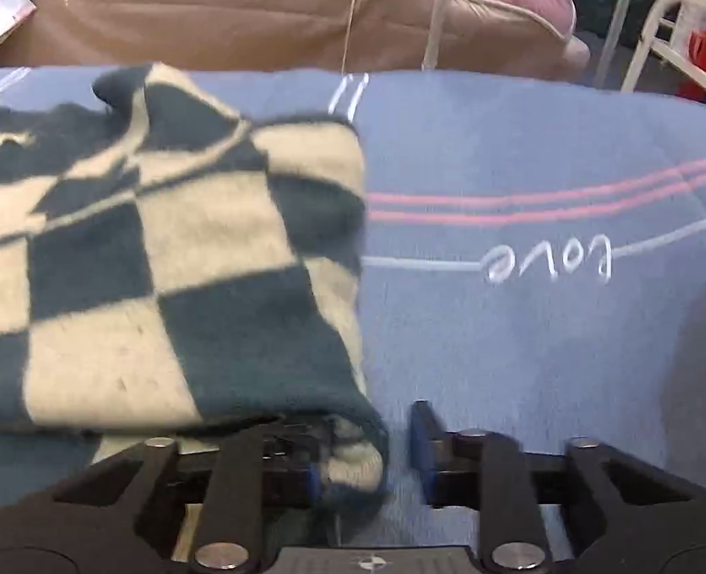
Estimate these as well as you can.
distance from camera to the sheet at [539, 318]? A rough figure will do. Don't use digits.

twenty centimetres

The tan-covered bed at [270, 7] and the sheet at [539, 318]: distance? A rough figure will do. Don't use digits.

ninety centimetres

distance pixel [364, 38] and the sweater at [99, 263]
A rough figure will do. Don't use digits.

eighty-eight centimetres

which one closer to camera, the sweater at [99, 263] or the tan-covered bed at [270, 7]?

the sweater

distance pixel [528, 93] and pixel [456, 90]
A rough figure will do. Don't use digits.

five centimetres

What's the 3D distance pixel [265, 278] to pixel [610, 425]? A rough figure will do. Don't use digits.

fourteen centimetres

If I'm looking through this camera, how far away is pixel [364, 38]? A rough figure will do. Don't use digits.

ninety centimetres

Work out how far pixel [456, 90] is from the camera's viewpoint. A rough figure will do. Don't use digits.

thirty-five centimetres

